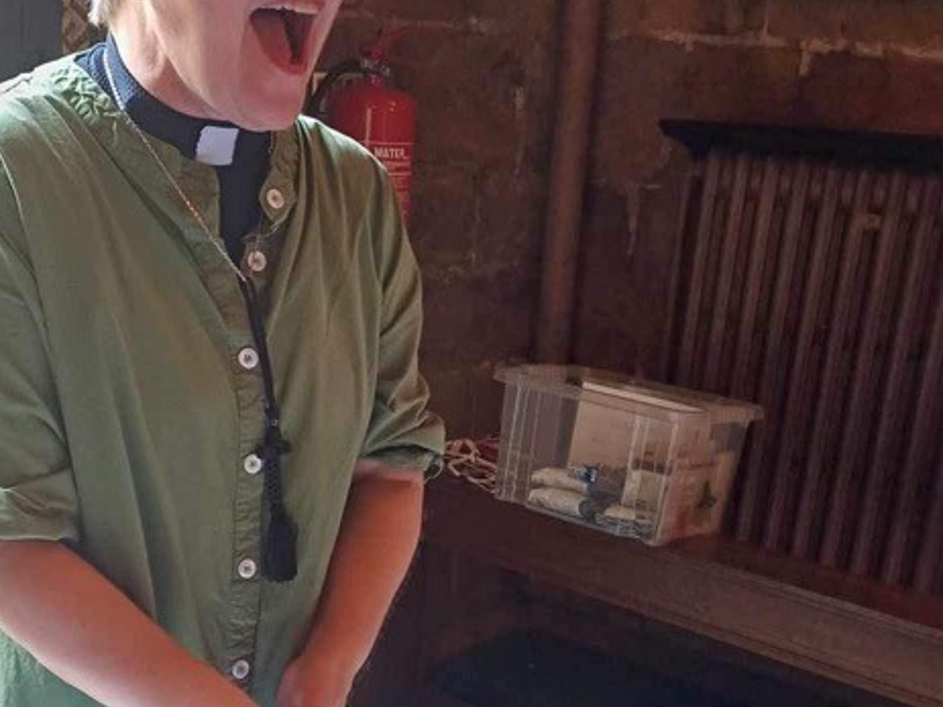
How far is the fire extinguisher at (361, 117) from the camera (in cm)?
230.9
